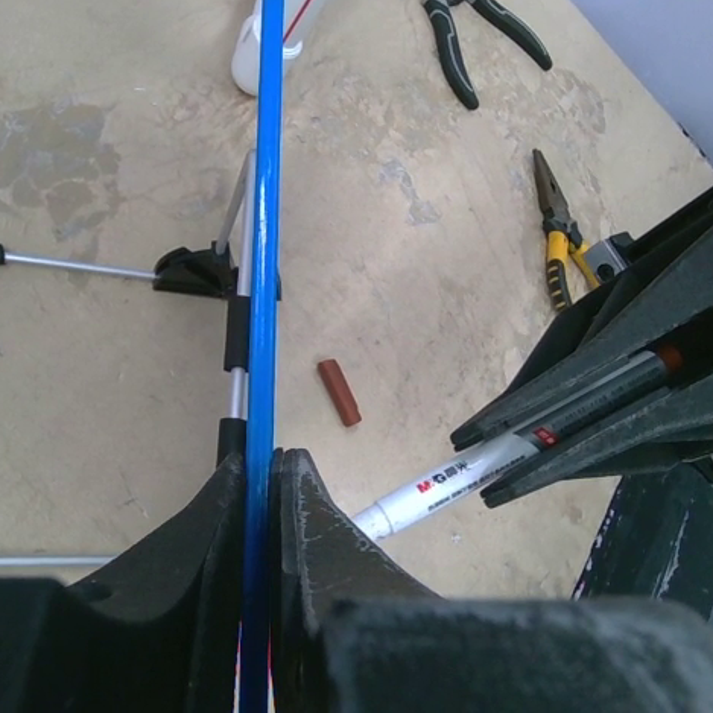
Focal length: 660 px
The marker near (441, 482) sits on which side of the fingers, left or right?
right
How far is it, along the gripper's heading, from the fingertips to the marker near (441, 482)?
about 0.7 cm
